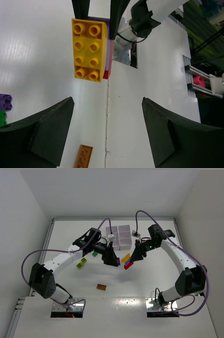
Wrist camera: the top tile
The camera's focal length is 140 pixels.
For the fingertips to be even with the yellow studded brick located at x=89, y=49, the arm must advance 1 inch.
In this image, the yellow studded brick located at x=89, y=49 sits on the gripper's left.
